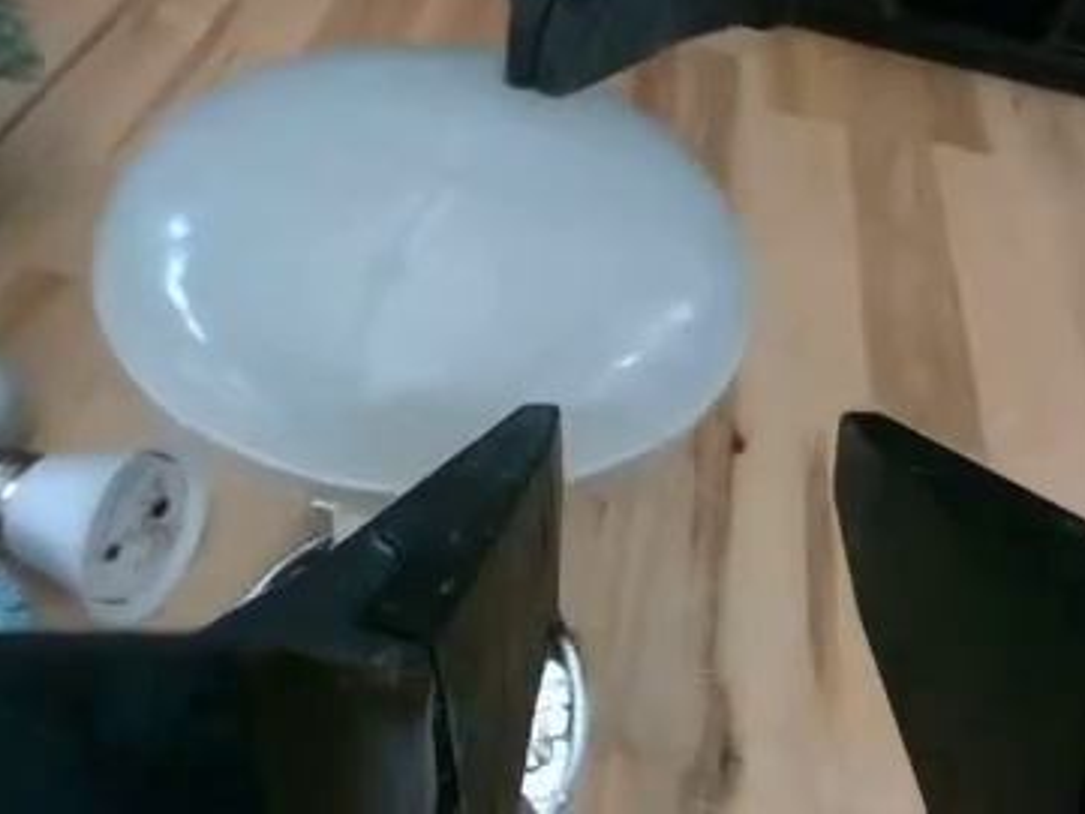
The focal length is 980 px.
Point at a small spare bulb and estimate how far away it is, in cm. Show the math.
Position in the image: (79, 506)
Edges: (29, 458), (182, 575)
Apparent size = √((182 - 29)² + (575 - 458)²) = 193 px
Actual size ≈ 5.0 cm
Depth = focal length × actual size / apparent size = 980 × 5.0 / 193 = 25.4 cm
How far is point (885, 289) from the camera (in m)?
0.40
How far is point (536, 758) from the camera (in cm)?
24.8
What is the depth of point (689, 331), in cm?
15.5
